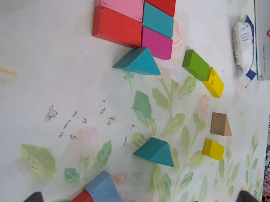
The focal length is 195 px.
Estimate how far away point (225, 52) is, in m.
0.436
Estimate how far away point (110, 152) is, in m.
0.242
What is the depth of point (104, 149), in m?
0.236
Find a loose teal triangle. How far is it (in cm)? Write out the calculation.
Pixel: (154, 151)
Opposite edges: (153, 162), (160, 139)
Size in pixels = √((160 - 153)² + (162 - 139)²) = 24 px
Actual size ≈ 3.2 cm
Depth = focal length · actual size / size in pixels = 195 · 3.2 / 24 = 26.0 cm
